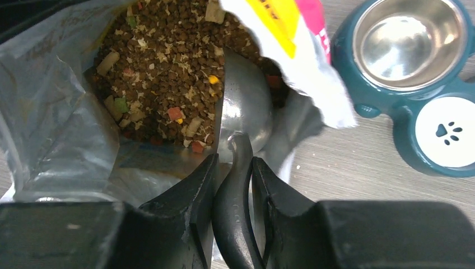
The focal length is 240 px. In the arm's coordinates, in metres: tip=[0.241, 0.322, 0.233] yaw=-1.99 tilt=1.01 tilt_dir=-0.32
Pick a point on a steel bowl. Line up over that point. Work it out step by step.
Steel bowl: pixel (409, 36)
Where the gripper would land: (233, 162)
Error right in the image ≈ 0.197 m
Error up in the image ≈ 0.162 m
Image right, in the arm's axes = (cos(yaw), sin(yaw)) = (cos(-1.99), sin(-1.99)) = (-0.407, -0.913)
Image up, in the arm's axes = (-sin(yaw), cos(yaw)) = (0.913, -0.407)
Move = error right * image right + error up * image up = 0.197 * (-0.407, -0.913) + 0.162 * (0.913, -0.407) = (0.068, -0.246) m
Target = tip + move = (0.241, 0.322) + (0.068, -0.246) = (0.309, 0.076) m
Length of the move = sqrt(0.068^2 + (-0.246)^2) = 0.255 m
Lined up before the move (within 0.02 m)? 0.255 >= 0.02, so no
